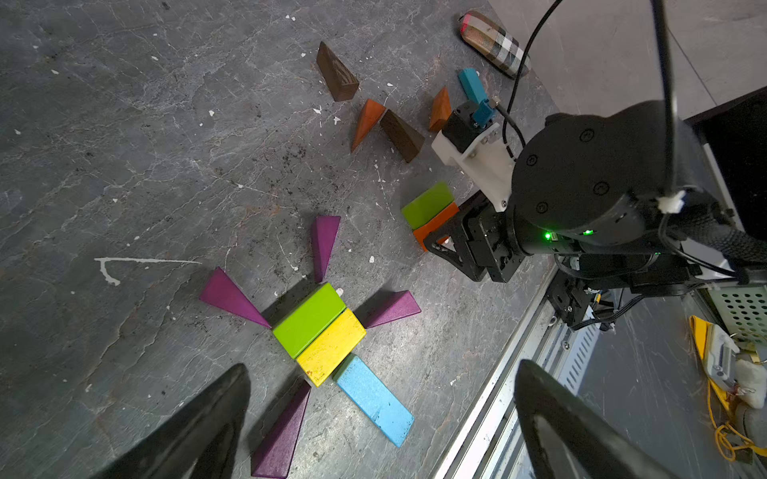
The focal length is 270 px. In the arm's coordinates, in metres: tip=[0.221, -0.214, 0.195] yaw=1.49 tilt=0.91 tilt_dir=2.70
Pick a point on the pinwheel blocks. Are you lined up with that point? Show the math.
Pinwheel blocks: pixel (319, 331)
Spot straight below the gripper: (309, 355)
Error right in the image ≈ 0.008 m
Error up in the image ≈ 0.017 m
Image right, in the arm's axes = (cos(yaw), sin(yaw)) = (cos(1.49), sin(1.49)) = (0.081, 0.997)
Image up, in the arm's axes = (-sin(yaw), cos(yaw)) = (-0.997, 0.081)
Move = error right × image right + error up × image up = 0.008 × (0.081, 0.997) + 0.017 × (-0.997, 0.081) = (-0.016, 0.009) m
New position = tip + move = (0.221, -0.214) + (-0.016, 0.009) = (0.205, -0.205) m
Length of the move = √((-0.016)² + 0.009²) = 0.018 m
Lined up (within 0.02 m)? 0.018 < 0.02, so yes
